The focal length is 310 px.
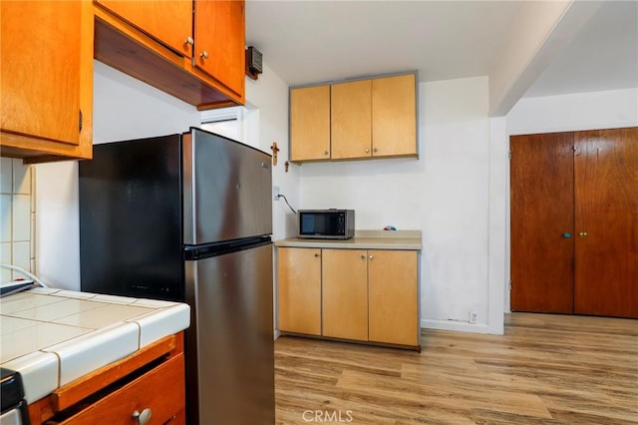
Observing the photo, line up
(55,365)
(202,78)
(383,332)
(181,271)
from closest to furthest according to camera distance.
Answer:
1. (55,365)
2. (181,271)
3. (202,78)
4. (383,332)

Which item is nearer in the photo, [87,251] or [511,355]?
[87,251]

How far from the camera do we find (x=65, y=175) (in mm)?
1177

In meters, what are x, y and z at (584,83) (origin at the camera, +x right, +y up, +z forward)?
(2.58, 1.25, 3.04)

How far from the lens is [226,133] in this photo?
108 inches

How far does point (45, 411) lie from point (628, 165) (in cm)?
466

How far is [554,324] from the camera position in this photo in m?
3.14

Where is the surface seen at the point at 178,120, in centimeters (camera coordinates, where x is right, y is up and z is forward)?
(-74, 49, 165)

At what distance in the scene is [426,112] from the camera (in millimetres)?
3041

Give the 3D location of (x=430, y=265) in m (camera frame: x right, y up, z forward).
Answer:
(1.08, -0.52, 3.05)

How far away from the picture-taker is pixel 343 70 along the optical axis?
9.05 ft

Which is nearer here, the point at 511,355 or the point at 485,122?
the point at 511,355

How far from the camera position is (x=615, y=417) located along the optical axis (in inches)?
67.0

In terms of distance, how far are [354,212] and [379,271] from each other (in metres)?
0.79

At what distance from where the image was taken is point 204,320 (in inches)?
39.9

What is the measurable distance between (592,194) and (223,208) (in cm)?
395

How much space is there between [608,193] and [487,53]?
7.20ft

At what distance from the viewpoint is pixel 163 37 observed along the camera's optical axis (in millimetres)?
1131

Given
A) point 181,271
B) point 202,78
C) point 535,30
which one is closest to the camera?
point 181,271

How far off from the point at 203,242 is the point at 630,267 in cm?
431

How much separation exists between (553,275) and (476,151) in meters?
1.78

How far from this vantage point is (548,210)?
3.47 metres

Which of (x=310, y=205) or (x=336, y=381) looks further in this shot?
(x=310, y=205)
